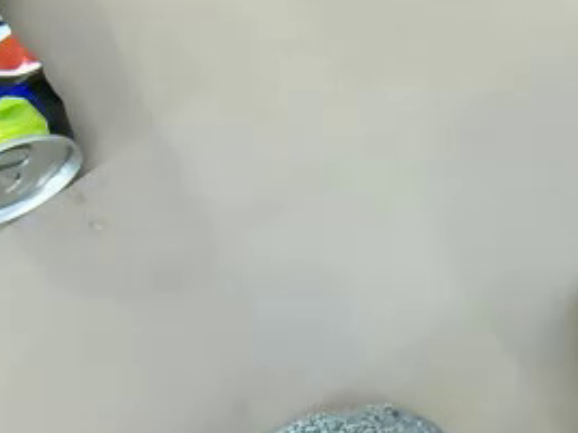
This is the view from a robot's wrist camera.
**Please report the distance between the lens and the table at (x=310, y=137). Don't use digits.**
Twenty-five centimetres.

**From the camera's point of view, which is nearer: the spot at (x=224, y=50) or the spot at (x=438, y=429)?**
The spot at (x=438, y=429).

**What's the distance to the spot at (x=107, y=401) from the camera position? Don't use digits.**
Twenty-five centimetres.

